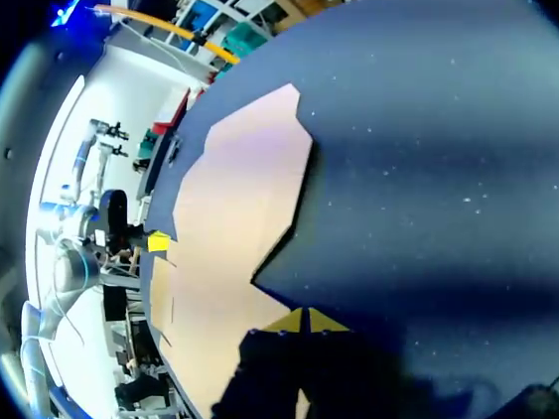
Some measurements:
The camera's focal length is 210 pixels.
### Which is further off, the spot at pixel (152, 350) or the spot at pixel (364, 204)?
Probably the spot at pixel (152, 350).

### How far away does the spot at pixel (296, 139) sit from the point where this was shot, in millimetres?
It's 152 millimetres away.

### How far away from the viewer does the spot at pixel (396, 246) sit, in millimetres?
Estimated at 83 millimetres.

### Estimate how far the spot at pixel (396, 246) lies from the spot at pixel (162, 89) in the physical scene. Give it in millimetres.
Straight line: 3665 millimetres.

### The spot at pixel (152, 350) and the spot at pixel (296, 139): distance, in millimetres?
About 3139 millimetres.

